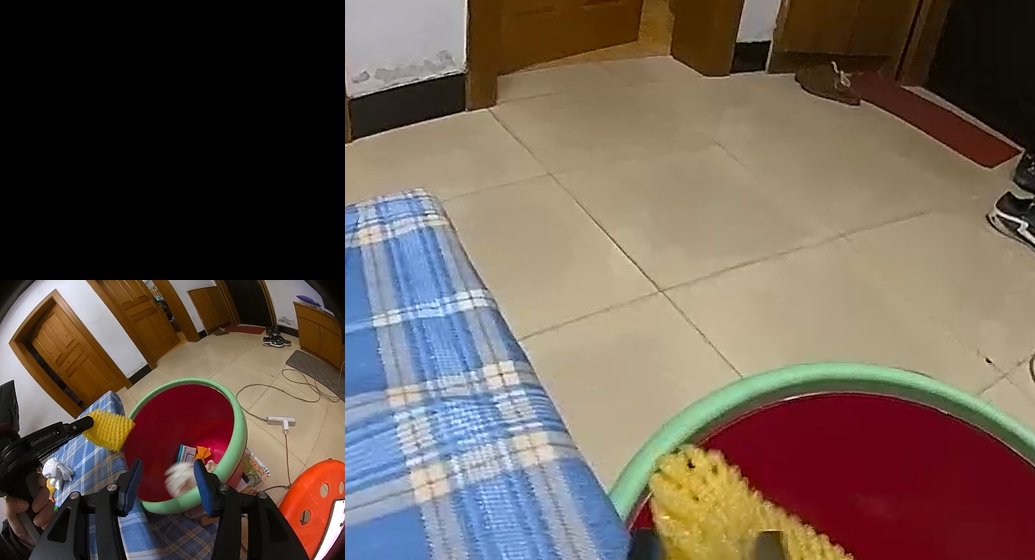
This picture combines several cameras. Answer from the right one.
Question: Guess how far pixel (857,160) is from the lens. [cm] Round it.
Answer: 179

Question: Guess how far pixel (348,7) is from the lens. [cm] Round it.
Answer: 130

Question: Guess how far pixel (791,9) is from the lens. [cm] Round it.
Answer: 216

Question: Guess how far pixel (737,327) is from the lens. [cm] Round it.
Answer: 110

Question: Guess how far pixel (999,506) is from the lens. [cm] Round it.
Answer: 26

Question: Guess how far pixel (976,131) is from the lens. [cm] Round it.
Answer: 230

